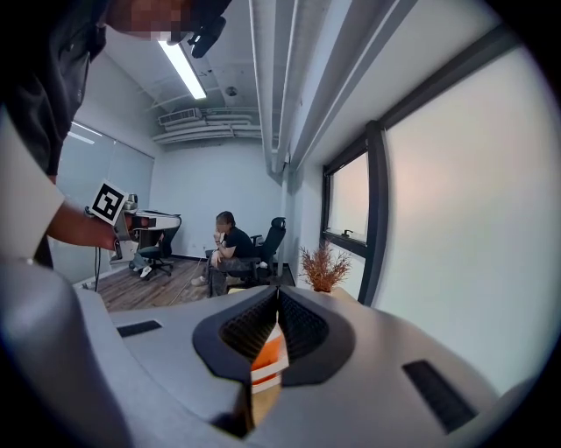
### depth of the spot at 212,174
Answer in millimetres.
Roughly 2565 mm.

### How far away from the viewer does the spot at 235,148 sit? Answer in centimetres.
Roughly 257.3 cm.

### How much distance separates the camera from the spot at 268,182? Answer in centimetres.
Roughly 265.6 cm.

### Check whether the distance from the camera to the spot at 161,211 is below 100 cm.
No.

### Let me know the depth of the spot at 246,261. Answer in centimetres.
Roughly 143.9 cm.

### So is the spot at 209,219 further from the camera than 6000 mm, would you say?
No.

